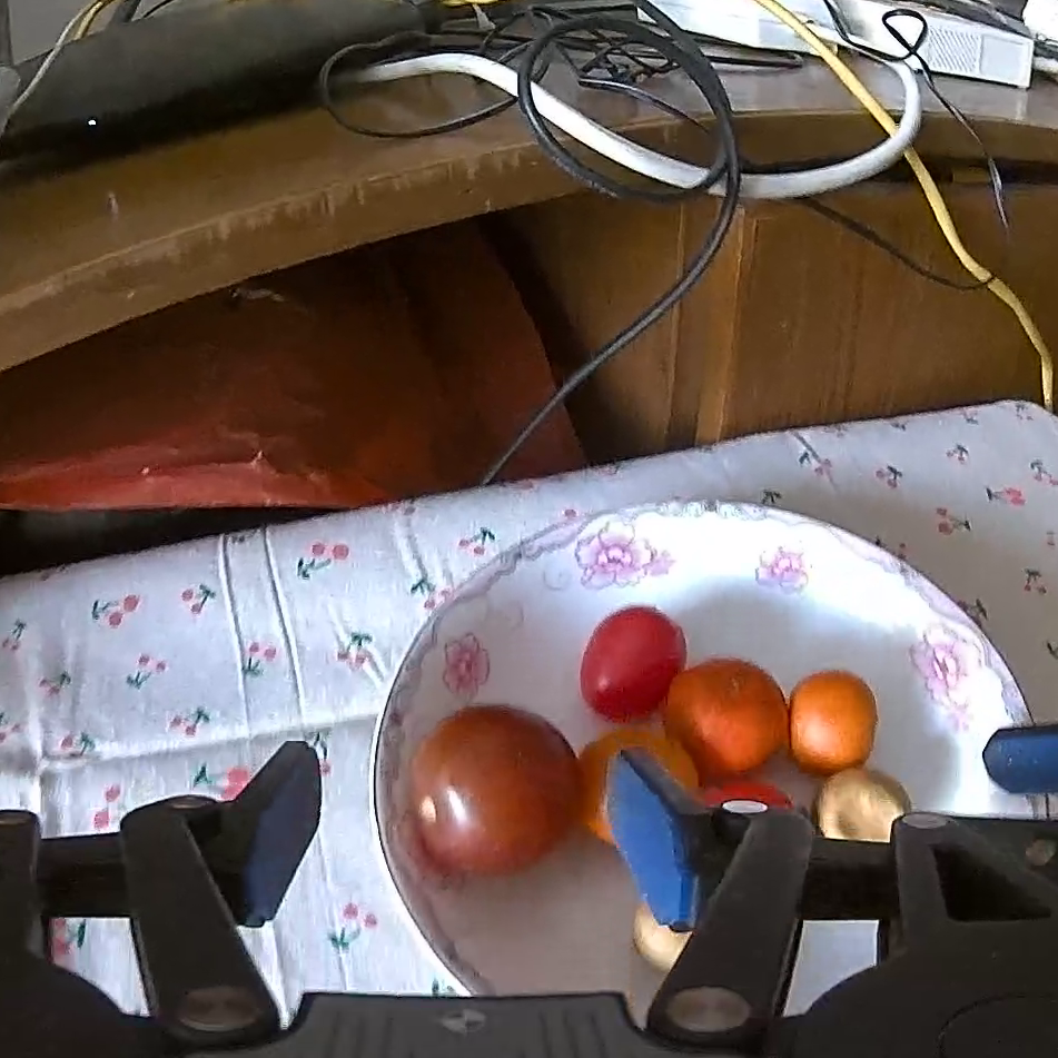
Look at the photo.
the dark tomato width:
41 mm.
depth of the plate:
263 mm.
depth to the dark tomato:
184 mm.
